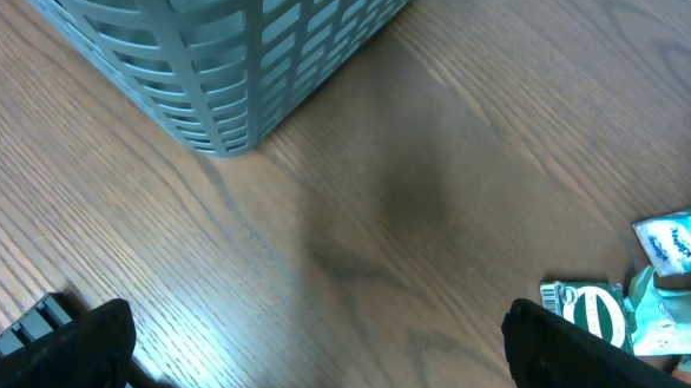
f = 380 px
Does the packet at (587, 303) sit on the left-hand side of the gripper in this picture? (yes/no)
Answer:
no
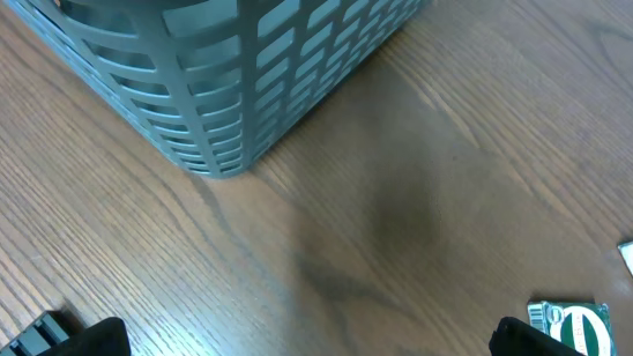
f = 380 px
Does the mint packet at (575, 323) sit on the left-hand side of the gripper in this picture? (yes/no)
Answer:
no
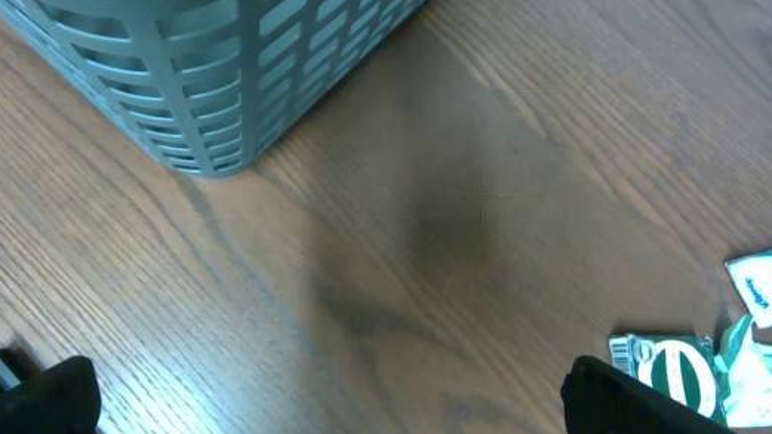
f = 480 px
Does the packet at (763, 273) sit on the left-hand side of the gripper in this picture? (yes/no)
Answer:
no
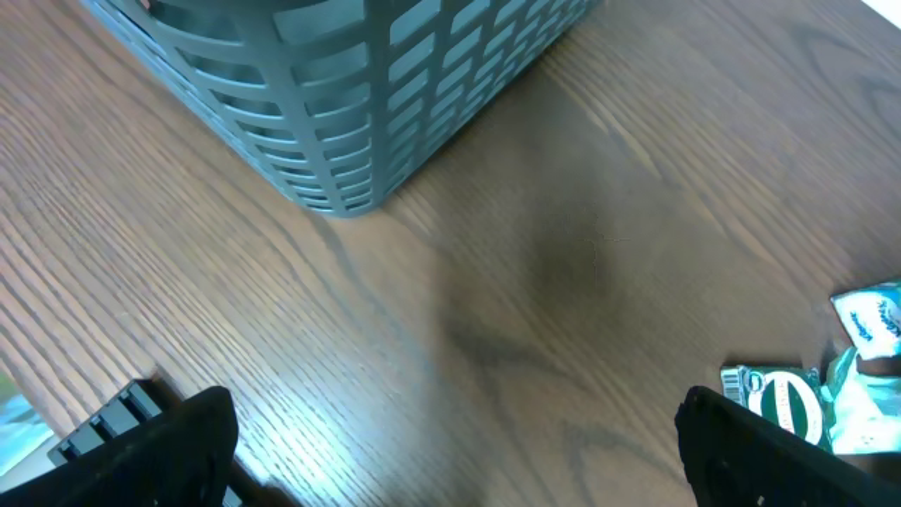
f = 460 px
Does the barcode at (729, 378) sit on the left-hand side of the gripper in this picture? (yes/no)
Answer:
no
